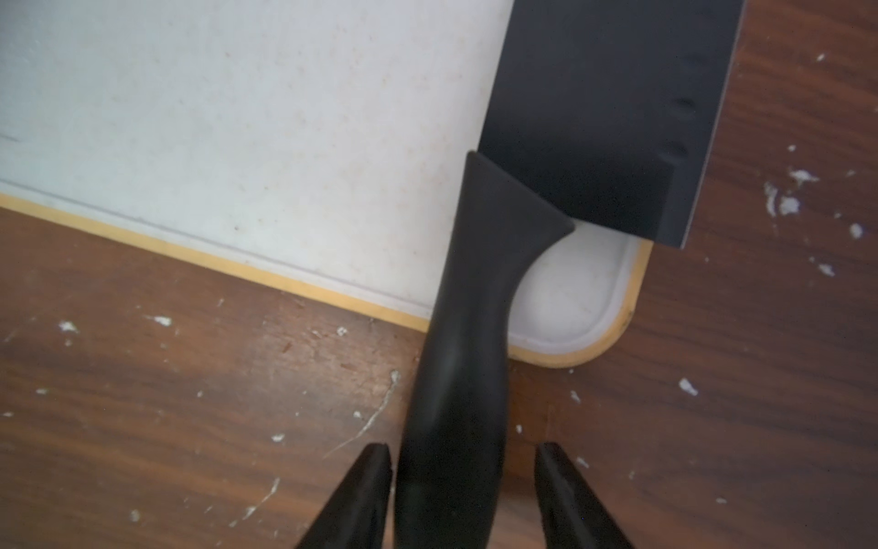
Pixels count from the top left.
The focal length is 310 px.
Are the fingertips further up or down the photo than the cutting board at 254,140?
The fingertips are further down in the photo.
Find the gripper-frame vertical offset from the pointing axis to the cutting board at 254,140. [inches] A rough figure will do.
Move the gripper 3 inches up.
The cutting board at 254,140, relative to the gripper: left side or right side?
I'd say left.
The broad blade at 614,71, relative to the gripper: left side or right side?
I'd say right.
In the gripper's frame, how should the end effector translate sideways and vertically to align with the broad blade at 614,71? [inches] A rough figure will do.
It's 2 inches right and 4 inches up in the gripper's frame.
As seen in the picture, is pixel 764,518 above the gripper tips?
No.
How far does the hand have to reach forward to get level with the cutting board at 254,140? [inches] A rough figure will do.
Close to 2 inches.
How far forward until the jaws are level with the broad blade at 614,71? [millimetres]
Something like 45 millimetres.
